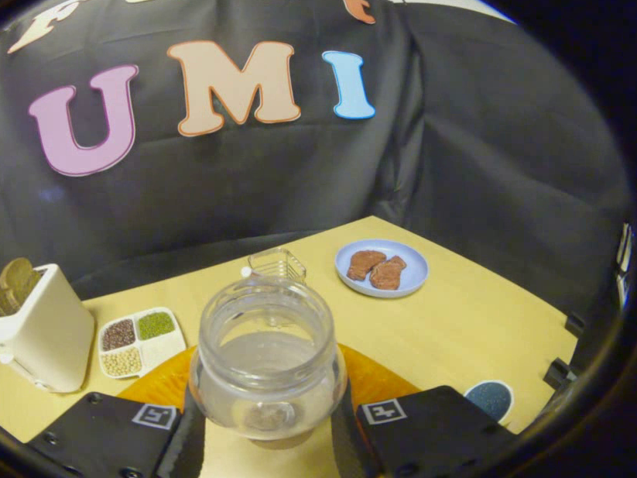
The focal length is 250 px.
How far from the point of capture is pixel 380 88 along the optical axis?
2.400ft

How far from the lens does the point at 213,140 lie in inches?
19.70

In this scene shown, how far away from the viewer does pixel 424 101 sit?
3.060ft

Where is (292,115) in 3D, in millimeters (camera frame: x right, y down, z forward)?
(-53, -367, 583)

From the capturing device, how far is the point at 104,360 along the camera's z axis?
0.217 metres

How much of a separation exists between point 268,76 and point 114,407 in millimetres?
705

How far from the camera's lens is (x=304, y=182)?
27.08 inches

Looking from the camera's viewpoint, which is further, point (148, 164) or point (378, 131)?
point (378, 131)

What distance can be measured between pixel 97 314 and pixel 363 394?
46.7 centimetres

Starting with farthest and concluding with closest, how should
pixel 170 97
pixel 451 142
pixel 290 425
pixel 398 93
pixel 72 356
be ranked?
pixel 451 142 > pixel 398 93 > pixel 170 97 > pixel 72 356 > pixel 290 425

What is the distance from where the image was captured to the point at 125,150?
38.9 cm

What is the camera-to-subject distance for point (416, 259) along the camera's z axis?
0.515 meters

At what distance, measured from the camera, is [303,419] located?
0.079 meters

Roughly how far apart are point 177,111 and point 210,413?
59.0cm

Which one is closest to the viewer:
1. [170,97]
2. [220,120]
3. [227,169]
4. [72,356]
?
[72,356]

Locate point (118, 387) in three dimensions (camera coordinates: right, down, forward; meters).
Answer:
(-0.247, 0.226, 0.194)

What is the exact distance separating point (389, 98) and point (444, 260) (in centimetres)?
67.1

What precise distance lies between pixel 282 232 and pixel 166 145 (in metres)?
0.413

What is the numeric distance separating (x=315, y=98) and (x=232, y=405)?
0.742 m

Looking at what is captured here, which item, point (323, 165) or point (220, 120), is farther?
point (323, 165)

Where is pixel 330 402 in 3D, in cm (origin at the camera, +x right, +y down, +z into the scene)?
(0.9, 7.6, 8.4)

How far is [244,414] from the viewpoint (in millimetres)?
75
